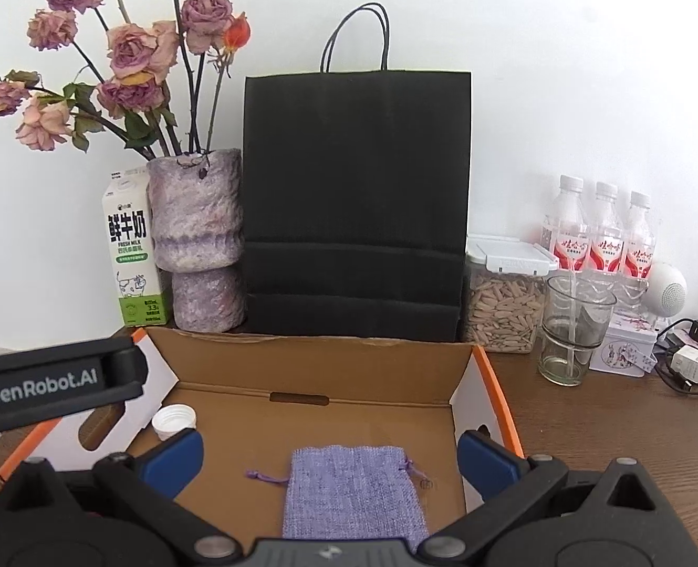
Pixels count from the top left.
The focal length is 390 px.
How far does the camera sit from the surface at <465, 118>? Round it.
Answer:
I'd estimate 0.35 m.
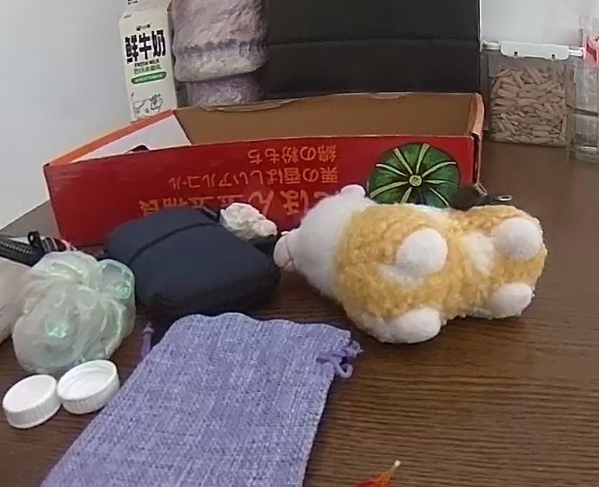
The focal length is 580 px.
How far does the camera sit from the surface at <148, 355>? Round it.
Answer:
I'd estimate 0.25 m.
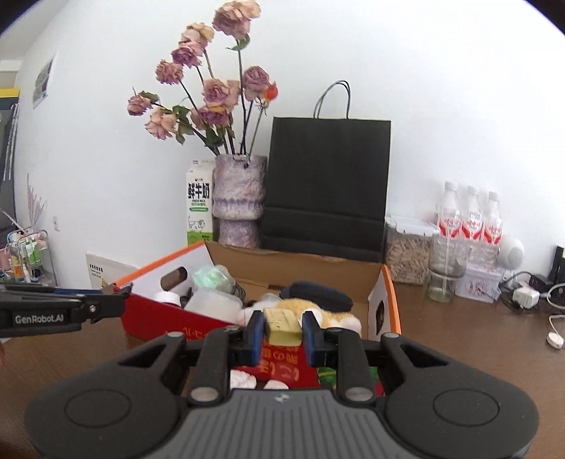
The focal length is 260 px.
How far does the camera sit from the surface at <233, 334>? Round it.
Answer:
I'd estimate 0.09 m.
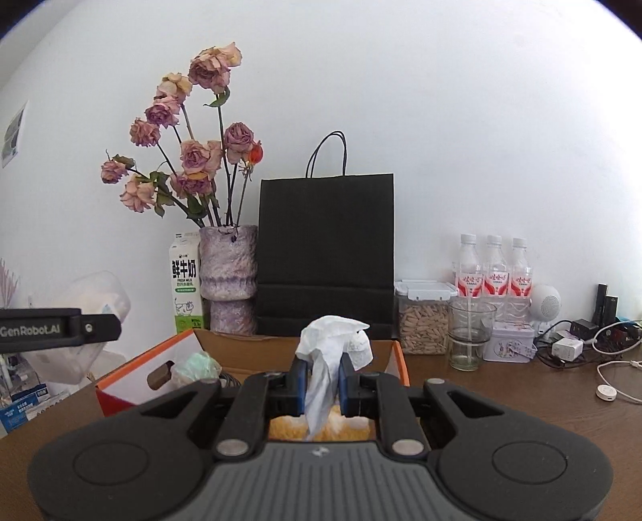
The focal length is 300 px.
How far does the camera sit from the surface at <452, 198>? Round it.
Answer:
I'd estimate 0.55 m.
